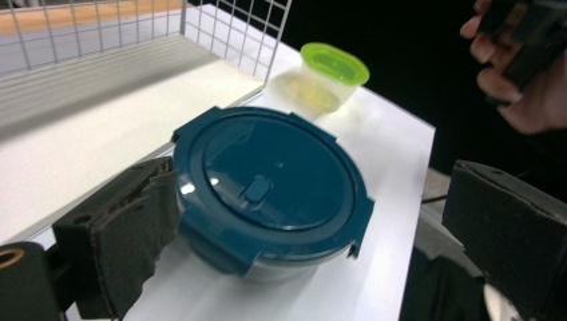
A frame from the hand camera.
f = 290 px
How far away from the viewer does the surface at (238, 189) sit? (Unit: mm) About 188 millimeters.
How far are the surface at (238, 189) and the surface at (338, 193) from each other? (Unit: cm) About 7.6 centimeters.
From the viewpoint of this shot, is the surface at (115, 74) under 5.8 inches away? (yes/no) No.
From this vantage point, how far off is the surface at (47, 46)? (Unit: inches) About 13.1 inches.
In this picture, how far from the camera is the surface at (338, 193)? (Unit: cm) About 21.6 centimeters.
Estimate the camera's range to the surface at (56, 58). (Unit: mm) About 300 millimeters.
